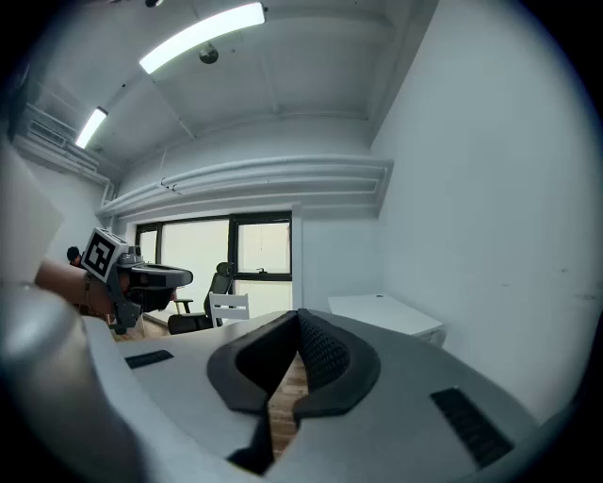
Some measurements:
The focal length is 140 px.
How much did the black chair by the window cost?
I can't tell the chair's price from a photo.
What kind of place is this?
An indoor room, like an office
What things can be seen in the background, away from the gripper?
Windows, chairs, a white table, pipes, ceiling lights, and a hand-held device with a black-and-white marker
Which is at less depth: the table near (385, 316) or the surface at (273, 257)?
table near (385, 316)
